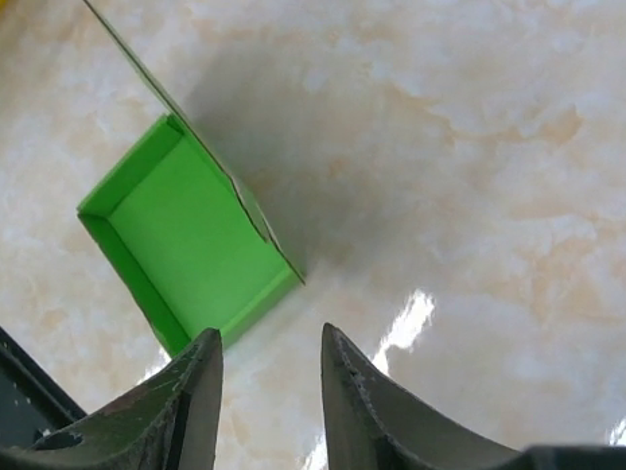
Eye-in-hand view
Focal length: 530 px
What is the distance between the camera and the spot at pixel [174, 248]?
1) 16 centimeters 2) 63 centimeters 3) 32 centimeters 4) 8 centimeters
3
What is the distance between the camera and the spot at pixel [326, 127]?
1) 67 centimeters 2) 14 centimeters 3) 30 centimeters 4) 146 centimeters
3
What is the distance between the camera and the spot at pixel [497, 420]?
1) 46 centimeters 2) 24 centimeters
2
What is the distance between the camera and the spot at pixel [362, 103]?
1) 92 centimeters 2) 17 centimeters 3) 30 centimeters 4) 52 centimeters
3
